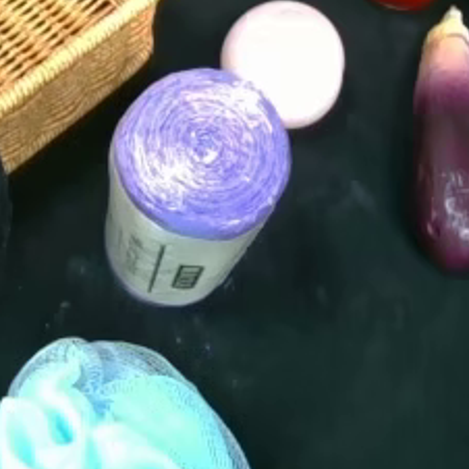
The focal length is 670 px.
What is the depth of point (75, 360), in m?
0.240
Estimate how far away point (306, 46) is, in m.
0.340
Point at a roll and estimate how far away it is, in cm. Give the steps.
Pixel: (198, 156)
Edges: (114, 137), (256, 232)
Span in the image = sqrt((256 - 114)**2 + (232 - 137)**2) = 171 px
Physical span ~ 5.9 cm
Depth = focal length * physical span / span in the image = 670 * 5.9 / 171 = 23.1 cm
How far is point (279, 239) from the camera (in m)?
0.344
